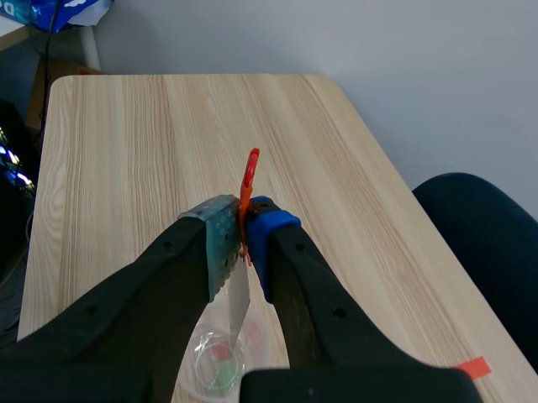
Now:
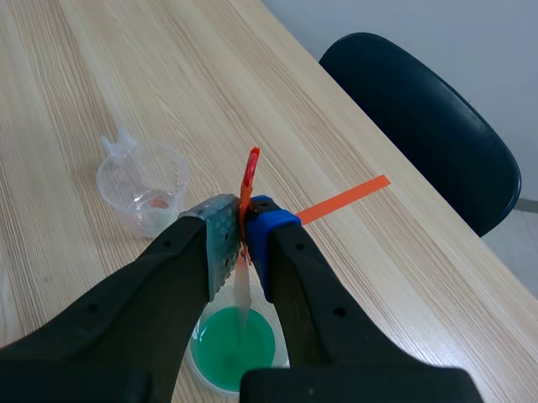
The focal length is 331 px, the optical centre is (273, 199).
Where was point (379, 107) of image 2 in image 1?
[480, 260]
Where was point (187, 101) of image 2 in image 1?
hidden
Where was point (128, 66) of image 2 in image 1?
[218, 171]
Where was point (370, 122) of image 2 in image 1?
[469, 278]
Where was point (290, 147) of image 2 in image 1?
[376, 298]
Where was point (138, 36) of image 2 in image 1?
[232, 138]
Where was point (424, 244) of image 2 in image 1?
out of view
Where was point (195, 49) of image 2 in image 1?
[286, 159]
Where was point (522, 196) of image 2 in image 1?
out of view
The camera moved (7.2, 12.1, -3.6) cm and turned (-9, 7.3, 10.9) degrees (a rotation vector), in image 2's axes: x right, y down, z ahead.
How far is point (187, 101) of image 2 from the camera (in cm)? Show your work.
Match in image 1: hidden, so can't triangulate
Depth ≈ 53.3 cm
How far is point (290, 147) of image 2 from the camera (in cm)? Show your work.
Match in image 1: (376, 298)
Lens distortion: small
Without the rotation = (376, 298) rotated by (9, -7.3, -10.9) degrees = (340, 226)
Shift in y = 226 − 147 = 79 px
Pixels from centre = 226 − 199 = 27 px
Depth = (focal length × move down − pixels from centre × move ahead) ÷ shift = (331 × 12.1 − 27 × (-3.6)) ÷ 79 = (4005.1 − (-97.2)) ÷ 79 = 4102.3 ÷ 79 = 51.9 cm
